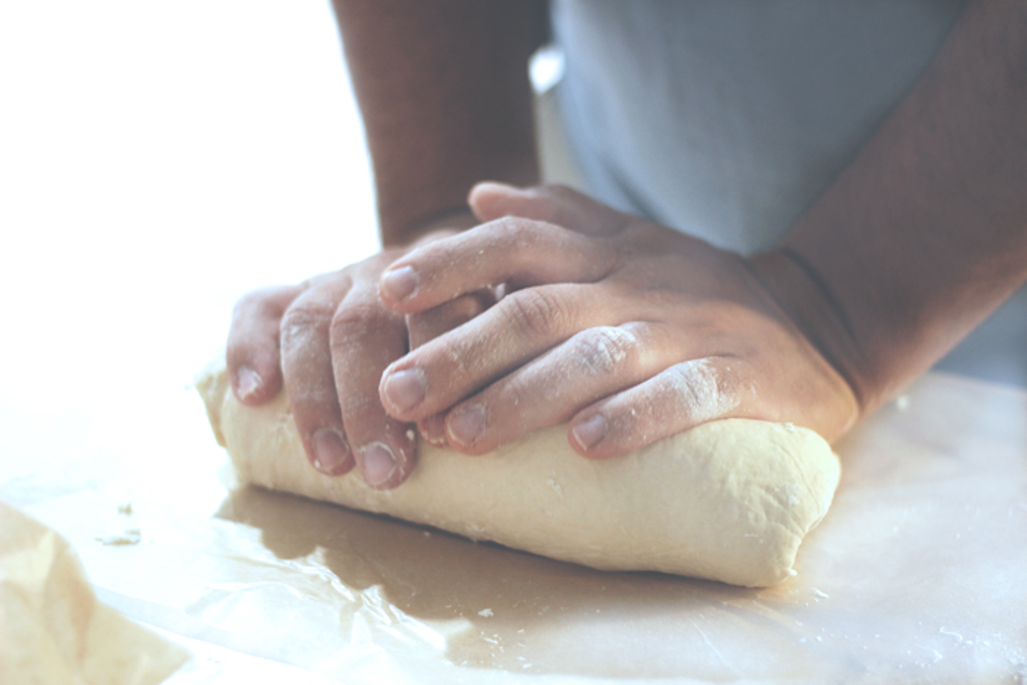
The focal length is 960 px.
Input: Give me the range from the camera to the bread dough at (575, 495). A rough figure will do. Answer in a sentence.
Output: It's 34 centimetres away.
Input: Which one is less deep in the scene, pixel (515, 404) or pixel (889, 250)? Answer in a sentence.
Output: Pixel (515, 404) is closer.
Input: What's the distance to pixel (826, 2) from the camera position? A rough figure will do. Tell me briefly.
Output: Maybe 46 centimetres.
Input: From this vantage point, how far off is pixel (722, 90)? A rough figure will do. Tell me briefly.
Output: 51 centimetres.
Input: What distance is there between the bread dough at (575, 495) and pixel (722, 90)? A rough figure will do. Tell me briefly.
Output: Roughly 27 centimetres in a straight line.
